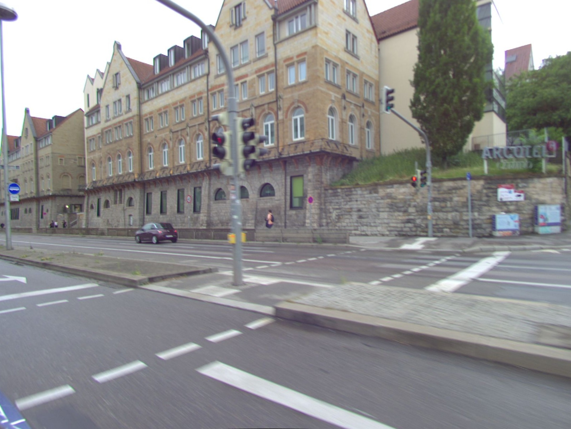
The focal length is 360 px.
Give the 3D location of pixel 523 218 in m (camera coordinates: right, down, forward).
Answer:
(12.01, 0.21, 18.49)

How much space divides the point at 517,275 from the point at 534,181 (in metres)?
12.5

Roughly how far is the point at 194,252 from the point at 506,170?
16.4 metres

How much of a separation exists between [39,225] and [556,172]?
71.7m

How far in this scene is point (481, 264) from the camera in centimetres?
1110

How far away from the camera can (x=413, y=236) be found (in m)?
19.8

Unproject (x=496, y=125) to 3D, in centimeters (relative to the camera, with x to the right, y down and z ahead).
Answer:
(1671, -684, 2892)

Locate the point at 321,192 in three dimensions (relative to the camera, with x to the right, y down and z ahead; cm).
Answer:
(235, -143, 2375)

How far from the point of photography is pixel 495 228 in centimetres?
1799

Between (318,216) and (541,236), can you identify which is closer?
(541,236)

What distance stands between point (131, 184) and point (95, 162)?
39.7 feet

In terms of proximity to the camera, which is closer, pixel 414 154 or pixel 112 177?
pixel 414 154

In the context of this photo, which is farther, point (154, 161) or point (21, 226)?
point (21, 226)

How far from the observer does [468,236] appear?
18.1 meters

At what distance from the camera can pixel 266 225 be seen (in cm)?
2427

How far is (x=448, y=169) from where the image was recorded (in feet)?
68.4

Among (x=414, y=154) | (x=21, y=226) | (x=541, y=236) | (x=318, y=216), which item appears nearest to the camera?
(x=541, y=236)

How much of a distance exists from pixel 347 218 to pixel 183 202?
1736cm

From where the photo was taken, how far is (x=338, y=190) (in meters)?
23.2

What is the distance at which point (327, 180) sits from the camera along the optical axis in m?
24.4

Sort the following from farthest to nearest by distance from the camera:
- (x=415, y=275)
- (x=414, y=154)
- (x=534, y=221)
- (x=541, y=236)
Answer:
(x=414, y=154) → (x=534, y=221) → (x=541, y=236) → (x=415, y=275)

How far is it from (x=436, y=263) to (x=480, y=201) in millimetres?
8761

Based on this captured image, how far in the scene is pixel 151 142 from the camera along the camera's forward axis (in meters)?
37.5
